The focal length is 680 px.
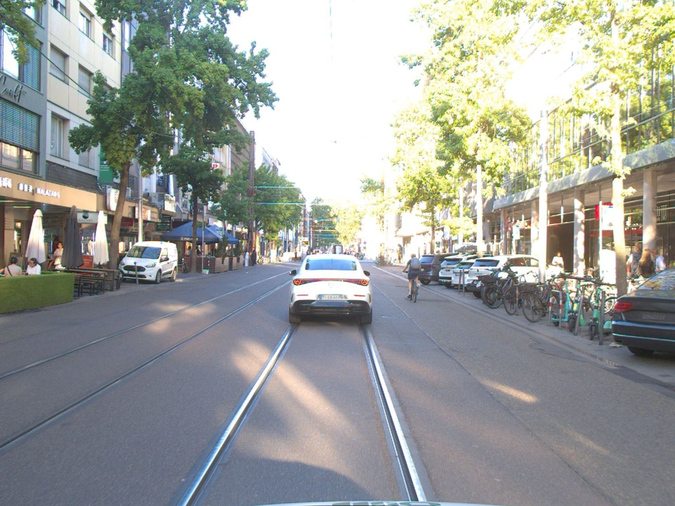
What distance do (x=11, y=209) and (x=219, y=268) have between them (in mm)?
19890

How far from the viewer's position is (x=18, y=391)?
745cm

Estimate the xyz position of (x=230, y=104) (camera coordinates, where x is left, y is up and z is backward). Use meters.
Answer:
(4.41, 5.88, -28.30)

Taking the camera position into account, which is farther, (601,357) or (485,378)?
(601,357)

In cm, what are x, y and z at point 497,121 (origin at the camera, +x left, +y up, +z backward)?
(-650, 510, -2754)

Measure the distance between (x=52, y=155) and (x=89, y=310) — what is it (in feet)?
56.3

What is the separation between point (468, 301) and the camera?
24038 millimetres

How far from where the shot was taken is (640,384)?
8735 millimetres

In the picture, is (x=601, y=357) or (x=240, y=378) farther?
(x=601, y=357)

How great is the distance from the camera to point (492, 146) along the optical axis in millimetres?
27736

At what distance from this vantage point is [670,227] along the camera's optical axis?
86.6 ft

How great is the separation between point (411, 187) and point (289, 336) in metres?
29.1

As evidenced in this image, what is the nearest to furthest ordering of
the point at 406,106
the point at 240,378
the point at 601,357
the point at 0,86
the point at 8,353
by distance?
1. the point at 240,378
2. the point at 8,353
3. the point at 601,357
4. the point at 0,86
5. the point at 406,106

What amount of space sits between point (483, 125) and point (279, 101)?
9.02 m

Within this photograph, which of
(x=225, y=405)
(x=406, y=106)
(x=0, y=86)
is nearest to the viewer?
(x=225, y=405)

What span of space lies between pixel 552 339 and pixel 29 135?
2431cm

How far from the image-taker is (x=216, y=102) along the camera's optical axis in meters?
32.1

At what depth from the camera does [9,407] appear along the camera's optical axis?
21.8 ft

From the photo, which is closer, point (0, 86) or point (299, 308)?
point (299, 308)

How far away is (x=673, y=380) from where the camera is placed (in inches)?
364

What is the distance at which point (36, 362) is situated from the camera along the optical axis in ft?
30.6

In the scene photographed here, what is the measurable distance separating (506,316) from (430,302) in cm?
383

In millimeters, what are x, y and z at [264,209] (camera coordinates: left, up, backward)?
(7796, 4461, -72968)
